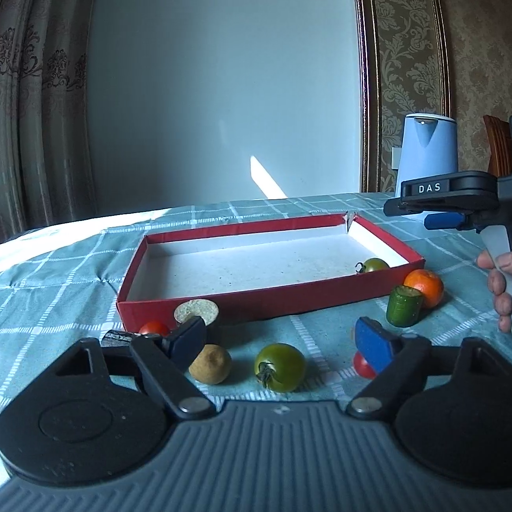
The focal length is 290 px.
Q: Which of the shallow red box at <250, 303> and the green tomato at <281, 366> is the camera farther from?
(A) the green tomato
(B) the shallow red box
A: (B)
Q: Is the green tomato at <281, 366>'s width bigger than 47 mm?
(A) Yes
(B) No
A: (B)
